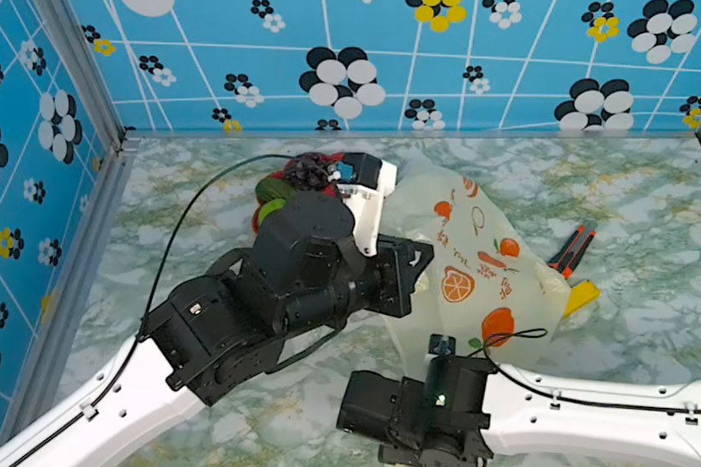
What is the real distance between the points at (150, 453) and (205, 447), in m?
0.075
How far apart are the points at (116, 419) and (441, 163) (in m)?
0.858
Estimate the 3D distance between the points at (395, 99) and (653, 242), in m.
0.538
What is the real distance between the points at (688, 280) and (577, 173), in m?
0.271
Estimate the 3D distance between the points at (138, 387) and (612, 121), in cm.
107.4
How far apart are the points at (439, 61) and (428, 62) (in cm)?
2.0
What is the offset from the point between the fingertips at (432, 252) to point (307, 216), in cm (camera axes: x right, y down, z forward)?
-11.0, -4.4, -17.8
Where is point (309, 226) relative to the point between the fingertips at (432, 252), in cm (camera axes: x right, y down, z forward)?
-10.8, -3.7, -18.6
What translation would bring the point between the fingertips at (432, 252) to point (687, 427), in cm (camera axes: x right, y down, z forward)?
16.3, 10.5, -20.2
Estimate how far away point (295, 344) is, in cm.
95.5
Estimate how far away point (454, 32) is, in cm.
109.1
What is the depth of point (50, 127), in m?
1.054
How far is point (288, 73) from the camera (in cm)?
117.7
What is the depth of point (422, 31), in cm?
109.8
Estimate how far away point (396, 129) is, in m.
1.271
